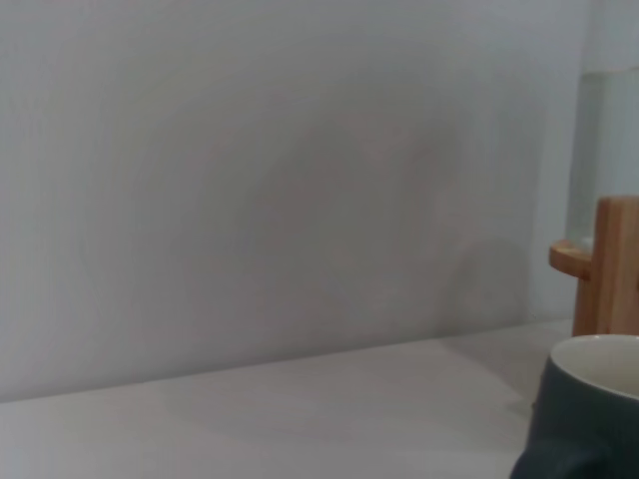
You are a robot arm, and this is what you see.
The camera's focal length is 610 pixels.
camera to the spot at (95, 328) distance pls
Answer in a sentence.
The spot at (95, 328) is at a depth of 41 centimeters.

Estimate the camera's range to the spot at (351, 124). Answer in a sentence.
Judging by eye, the spot at (351, 124) is 47 centimeters from the camera.

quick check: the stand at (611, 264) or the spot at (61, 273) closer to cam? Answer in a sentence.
For the stand at (611, 264) versus the spot at (61, 273), closer to the camera is the stand at (611, 264).

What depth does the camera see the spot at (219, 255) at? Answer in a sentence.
Along the camera's viewing axis, the spot at (219, 255) is 44 centimeters out.

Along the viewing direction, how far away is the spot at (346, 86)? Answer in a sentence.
Relative to the camera, the spot at (346, 86) sits at a depth of 46 centimeters.

